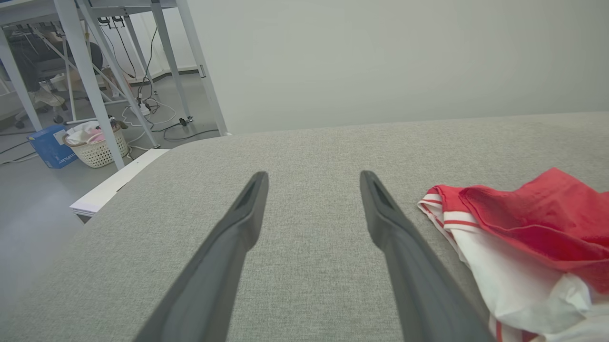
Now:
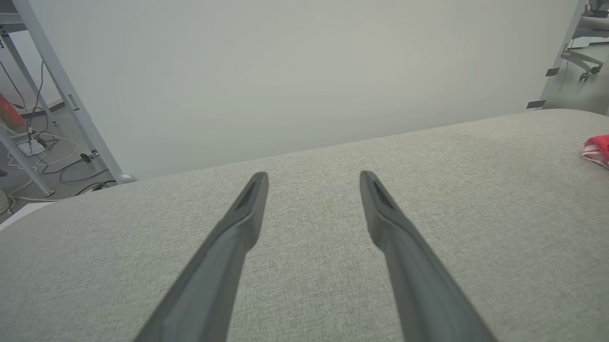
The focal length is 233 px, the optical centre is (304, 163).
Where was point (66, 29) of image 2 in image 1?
[207, 13]
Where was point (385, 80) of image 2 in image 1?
[467, 69]
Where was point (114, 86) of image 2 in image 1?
[235, 61]
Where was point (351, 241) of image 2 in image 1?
[428, 180]
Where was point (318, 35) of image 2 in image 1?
[408, 24]
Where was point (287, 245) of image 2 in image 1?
[379, 177]
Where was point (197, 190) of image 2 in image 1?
[305, 140]
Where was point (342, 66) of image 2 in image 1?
[426, 53]
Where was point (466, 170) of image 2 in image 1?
[536, 148]
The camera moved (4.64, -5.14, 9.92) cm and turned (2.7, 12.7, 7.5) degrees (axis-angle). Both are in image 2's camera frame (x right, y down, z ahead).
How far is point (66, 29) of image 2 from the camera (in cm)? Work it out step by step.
Match in image 1: (207, 13)
Lens distortion: too large to triangulate
Depth by eye ≈ 40.9 cm
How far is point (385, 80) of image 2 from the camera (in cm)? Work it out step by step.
Match in image 1: (467, 69)
Lens distortion: small
Without the rotation = (467, 69) rotated by (-2.7, -12.7, -7.5) degrees = (387, 76)
Shift in y = 76 - 80 = -4 px, too small to triangulate
Depth by eye ≈ 55.2 cm
